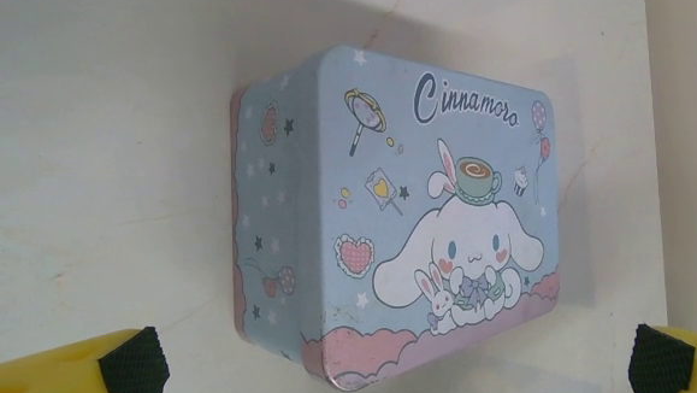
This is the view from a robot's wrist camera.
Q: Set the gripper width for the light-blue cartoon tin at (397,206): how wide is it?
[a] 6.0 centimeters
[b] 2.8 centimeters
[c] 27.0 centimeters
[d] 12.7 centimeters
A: d
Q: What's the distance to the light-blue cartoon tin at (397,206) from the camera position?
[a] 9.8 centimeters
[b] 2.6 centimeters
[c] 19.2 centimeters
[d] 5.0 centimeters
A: c
